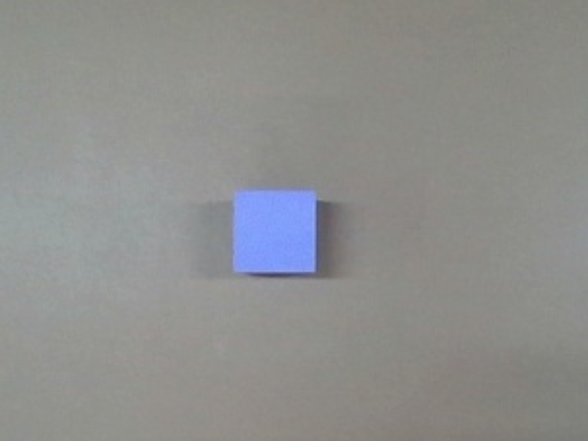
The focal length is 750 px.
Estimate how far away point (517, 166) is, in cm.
61.3
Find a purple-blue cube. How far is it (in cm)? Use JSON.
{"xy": [274, 220], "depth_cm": 55.6}
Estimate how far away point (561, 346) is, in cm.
61.7
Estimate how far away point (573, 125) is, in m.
0.611
